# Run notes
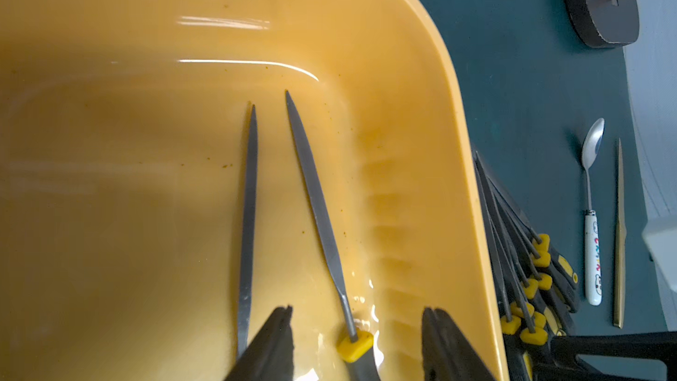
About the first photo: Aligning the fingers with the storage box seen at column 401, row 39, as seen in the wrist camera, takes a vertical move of 3 inches up.
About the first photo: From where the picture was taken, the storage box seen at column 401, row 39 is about 5 inches away.
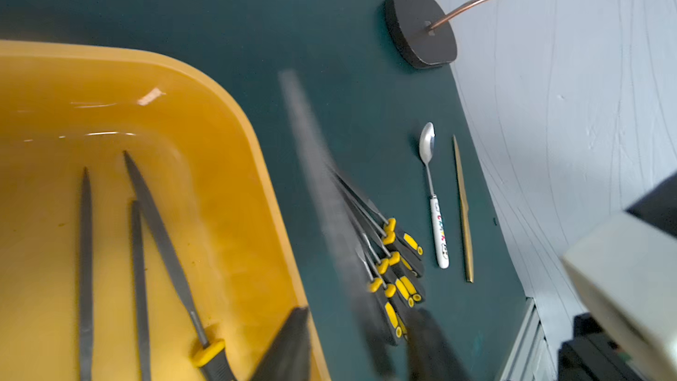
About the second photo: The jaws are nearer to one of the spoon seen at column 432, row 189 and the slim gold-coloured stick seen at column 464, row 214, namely the spoon.
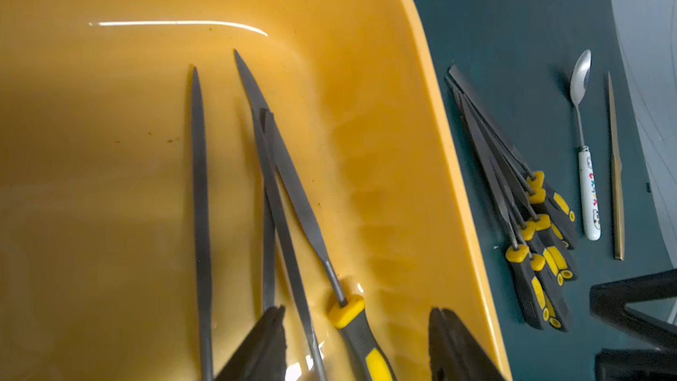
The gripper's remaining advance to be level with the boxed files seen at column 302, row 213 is 2 inches.
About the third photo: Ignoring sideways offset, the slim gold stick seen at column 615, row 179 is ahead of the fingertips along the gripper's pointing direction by 10 inches.
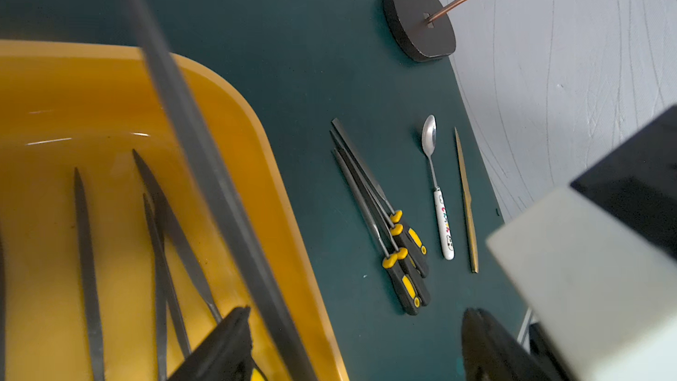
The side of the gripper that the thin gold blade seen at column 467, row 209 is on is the right.
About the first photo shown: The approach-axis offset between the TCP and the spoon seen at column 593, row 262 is 7 inches.
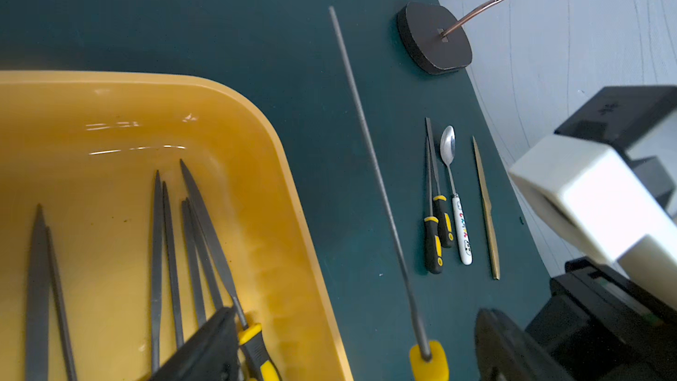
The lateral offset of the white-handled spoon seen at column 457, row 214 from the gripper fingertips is 5 inches to the right.
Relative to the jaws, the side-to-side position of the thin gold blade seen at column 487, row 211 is 8 inches to the right.
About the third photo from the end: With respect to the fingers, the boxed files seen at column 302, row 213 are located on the left.
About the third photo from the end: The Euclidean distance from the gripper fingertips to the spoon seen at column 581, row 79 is 13 inches.
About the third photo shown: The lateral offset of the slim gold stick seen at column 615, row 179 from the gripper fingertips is 12 inches to the right.
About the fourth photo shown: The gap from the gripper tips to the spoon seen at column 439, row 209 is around 13 inches.
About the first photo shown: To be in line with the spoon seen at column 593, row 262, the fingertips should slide 9 inches to the right.
